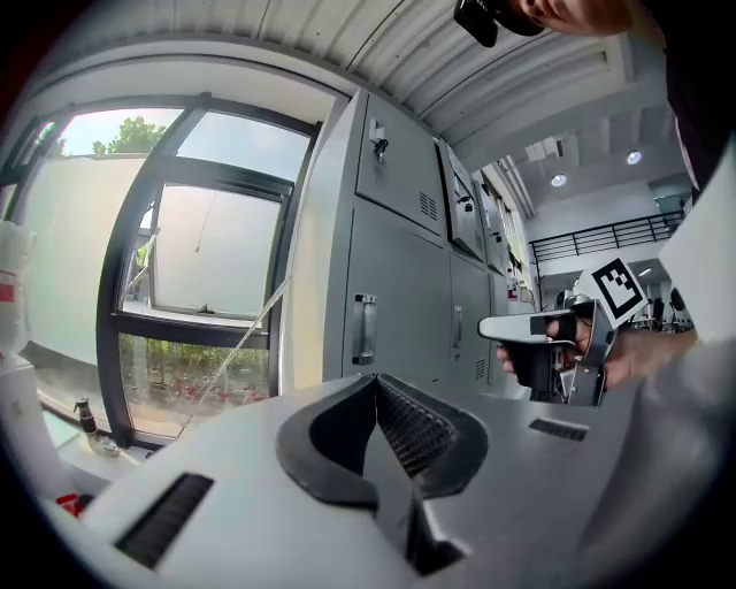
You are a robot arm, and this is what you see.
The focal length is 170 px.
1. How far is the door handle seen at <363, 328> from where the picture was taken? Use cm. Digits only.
27.0
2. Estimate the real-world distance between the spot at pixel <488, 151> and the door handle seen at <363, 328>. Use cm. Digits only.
192.1
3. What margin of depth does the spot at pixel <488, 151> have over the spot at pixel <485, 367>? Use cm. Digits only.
60.7
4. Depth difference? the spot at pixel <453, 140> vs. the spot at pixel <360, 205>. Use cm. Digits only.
102.3
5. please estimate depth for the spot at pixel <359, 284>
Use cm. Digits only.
27.4
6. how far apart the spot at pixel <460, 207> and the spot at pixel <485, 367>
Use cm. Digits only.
55.1
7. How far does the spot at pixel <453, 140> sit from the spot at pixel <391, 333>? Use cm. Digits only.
205.2
